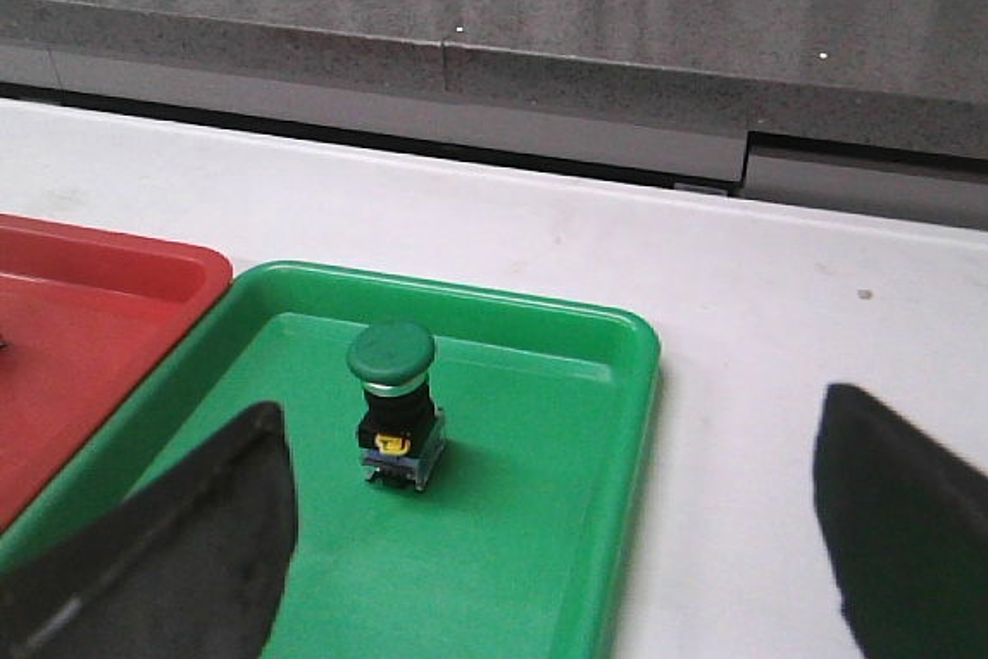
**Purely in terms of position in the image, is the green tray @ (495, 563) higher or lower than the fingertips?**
Lower

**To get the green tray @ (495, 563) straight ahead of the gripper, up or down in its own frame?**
Down

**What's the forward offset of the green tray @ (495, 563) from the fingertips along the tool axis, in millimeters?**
199 millimeters

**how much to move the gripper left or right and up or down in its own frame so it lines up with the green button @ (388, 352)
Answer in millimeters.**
Left: 72 millimeters, down: 112 millimeters

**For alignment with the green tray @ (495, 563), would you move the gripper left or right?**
Left

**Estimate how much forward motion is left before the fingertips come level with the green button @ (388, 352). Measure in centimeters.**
23.2 centimeters

